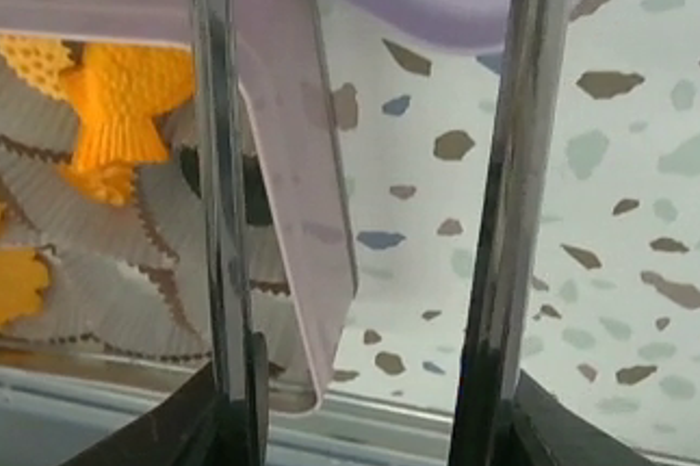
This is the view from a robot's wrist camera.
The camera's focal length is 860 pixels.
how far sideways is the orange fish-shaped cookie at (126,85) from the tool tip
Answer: Best guess: 7.1 cm left.
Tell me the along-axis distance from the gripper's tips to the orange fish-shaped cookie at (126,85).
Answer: The orange fish-shaped cookie at (126,85) is 11.4 cm ahead.
